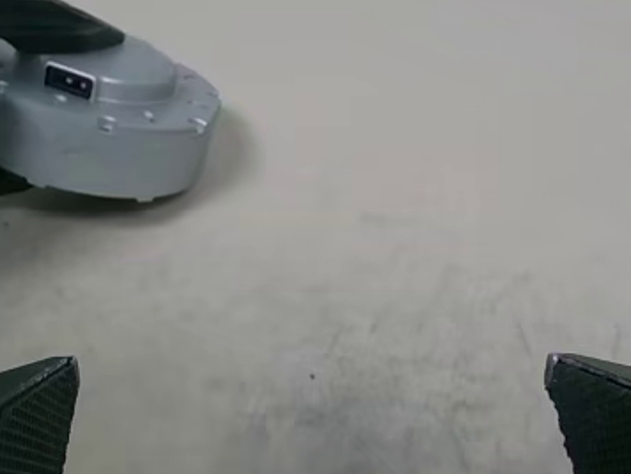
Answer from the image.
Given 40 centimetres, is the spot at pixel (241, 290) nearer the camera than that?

yes

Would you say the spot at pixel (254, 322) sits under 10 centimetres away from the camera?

no

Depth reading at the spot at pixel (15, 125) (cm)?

20.2

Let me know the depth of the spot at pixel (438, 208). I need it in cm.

23.7

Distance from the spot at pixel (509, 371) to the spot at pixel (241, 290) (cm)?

8.0

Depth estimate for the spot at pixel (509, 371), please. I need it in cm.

18.5

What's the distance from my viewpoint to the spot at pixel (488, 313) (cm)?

20.1

